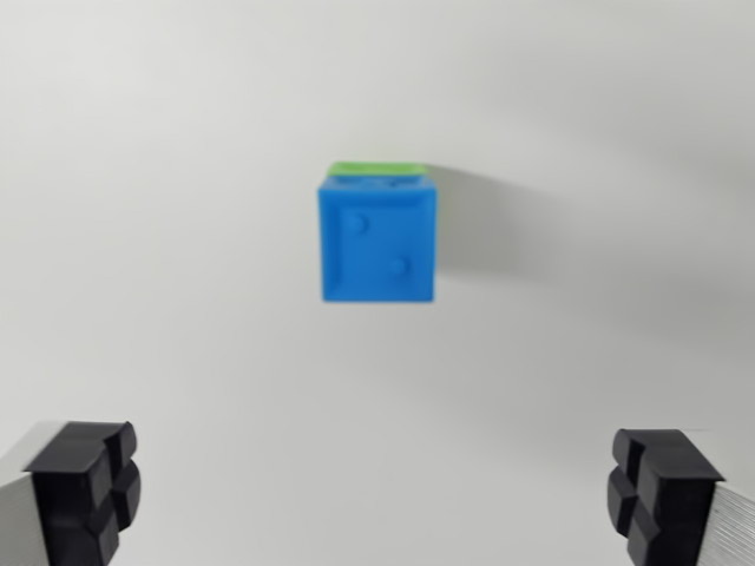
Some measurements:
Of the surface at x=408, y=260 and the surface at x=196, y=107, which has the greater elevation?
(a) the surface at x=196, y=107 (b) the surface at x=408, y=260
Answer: (b)
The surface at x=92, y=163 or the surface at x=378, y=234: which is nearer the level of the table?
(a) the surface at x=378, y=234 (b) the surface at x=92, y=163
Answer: (b)
